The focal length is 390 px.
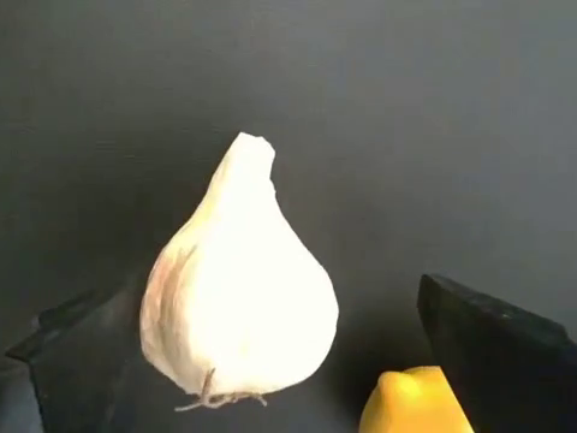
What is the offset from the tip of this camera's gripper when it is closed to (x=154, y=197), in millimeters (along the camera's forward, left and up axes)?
(1, 40, 24)

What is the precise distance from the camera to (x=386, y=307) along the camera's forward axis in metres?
0.13

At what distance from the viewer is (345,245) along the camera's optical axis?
0.12 metres

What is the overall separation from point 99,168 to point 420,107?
0.09 m

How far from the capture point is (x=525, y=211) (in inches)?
5.14

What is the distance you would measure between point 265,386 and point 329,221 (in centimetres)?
5.4

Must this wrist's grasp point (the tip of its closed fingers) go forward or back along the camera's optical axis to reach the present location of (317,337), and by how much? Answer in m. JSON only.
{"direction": "back", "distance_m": 0.019}

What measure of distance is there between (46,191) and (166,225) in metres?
0.04

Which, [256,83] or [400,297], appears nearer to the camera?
[256,83]

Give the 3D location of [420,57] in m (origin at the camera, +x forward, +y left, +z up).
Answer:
(0.113, -0.036, 0.044)

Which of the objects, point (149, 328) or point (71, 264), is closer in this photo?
point (149, 328)

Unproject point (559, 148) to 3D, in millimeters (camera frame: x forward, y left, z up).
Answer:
(127, -82, 21)

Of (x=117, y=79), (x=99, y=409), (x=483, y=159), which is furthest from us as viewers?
(x=483, y=159)

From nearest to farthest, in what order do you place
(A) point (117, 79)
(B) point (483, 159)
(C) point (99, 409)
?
1. (C) point (99, 409)
2. (A) point (117, 79)
3. (B) point (483, 159)

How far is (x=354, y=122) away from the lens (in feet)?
0.38

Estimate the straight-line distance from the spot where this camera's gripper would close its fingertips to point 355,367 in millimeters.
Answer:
48

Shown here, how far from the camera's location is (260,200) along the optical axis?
3.78 inches

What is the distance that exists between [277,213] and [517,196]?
0.08 m

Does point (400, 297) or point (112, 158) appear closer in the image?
point (112, 158)

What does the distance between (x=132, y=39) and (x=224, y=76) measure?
0.03 meters

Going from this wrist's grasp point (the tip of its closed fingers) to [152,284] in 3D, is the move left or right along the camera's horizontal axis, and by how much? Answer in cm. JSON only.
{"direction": "left", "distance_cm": 3.3}

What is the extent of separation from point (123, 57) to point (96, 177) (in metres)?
0.03

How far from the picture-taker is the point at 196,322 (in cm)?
8.1

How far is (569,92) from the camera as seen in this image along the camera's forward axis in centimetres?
12.2

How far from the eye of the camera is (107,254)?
0.11 metres

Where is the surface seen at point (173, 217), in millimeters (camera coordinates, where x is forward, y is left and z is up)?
(113, 34, 0)

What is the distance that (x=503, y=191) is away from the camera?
0.13 meters
